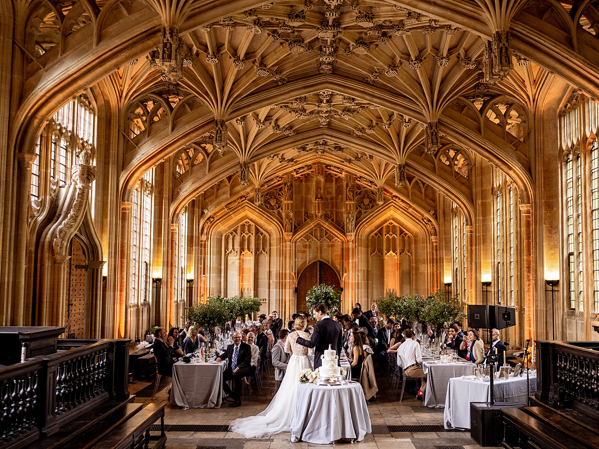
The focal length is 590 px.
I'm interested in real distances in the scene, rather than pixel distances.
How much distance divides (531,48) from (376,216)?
48.2 feet

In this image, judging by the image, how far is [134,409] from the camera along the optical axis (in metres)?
6.01

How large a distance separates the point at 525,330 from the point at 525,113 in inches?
193

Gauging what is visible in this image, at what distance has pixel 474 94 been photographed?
13652mm

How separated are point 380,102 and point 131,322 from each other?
324 inches

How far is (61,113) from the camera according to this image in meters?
10.9

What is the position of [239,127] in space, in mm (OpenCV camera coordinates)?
(-1763, -2879, 17505)

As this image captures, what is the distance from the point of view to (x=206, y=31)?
11.4 metres

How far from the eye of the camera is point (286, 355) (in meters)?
10.7

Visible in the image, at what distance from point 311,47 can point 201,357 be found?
6880mm

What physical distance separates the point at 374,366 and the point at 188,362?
650 cm

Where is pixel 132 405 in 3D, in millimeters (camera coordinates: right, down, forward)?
(-1739, 1888, 6182)

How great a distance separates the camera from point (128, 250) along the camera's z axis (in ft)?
46.6

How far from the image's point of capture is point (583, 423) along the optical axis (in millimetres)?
4913

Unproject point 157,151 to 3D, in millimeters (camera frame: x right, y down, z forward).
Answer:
(-3390, -1755, 14160)

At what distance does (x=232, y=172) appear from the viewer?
760 inches

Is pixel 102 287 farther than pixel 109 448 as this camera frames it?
Yes

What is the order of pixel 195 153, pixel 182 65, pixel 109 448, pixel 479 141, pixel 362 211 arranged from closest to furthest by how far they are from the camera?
pixel 109 448 < pixel 182 65 < pixel 479 141 < pixel 195 153 < pixel 362 211

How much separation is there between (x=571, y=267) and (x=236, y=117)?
26.5 ft

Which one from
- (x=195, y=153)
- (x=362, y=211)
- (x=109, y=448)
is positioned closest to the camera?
(x=109, y=448)

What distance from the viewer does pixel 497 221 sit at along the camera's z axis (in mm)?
16973

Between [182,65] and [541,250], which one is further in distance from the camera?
[541,250]

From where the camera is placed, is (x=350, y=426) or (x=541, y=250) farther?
(x=541, y=250)
